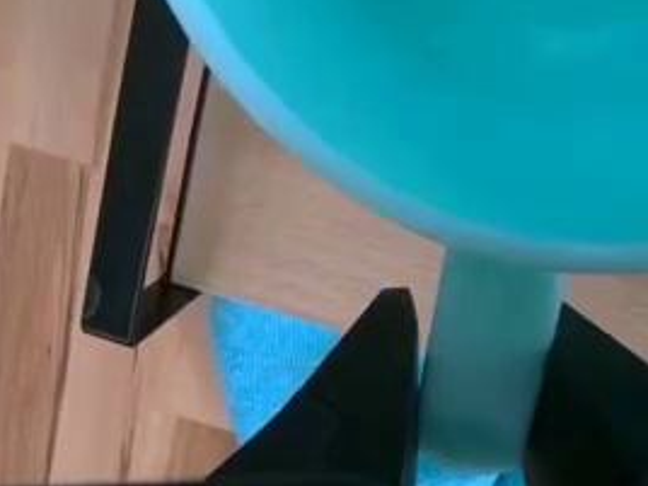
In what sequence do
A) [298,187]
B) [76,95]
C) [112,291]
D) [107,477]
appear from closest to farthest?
[112,291] < [298,187] < [76,95] < [107,477]

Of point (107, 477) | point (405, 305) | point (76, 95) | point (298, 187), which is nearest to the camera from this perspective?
point (405, 305)

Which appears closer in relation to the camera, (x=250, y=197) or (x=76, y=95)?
(x=250, y=197)

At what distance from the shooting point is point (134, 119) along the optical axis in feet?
0.480

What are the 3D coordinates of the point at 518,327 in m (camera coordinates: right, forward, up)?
(0.021, 0.085, -0.009)

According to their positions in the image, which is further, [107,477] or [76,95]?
[107,477]

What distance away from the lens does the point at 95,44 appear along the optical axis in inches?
13.36

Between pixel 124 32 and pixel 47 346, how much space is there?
0.151 metres

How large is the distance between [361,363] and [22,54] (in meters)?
0.313

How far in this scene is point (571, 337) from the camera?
3.41 inches

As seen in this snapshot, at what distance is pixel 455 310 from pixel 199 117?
10.9 cm

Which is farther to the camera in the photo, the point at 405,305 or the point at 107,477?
the point at 107,477

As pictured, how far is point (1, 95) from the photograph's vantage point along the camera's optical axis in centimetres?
35.5

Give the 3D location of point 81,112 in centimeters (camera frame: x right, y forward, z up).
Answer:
(-10.5, 34.9, 5.7)

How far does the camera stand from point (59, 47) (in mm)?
343

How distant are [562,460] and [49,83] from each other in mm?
320

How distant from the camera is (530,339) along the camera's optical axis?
8.5cm

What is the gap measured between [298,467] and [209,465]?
1.080ft

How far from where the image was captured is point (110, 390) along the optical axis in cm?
37.9

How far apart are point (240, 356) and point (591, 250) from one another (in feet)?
0.886

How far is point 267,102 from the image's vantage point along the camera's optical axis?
7.0 centimetres

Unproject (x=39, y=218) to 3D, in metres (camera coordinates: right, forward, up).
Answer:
(-0.127, 0.366, 0.012)

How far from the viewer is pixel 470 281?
8.5 cm
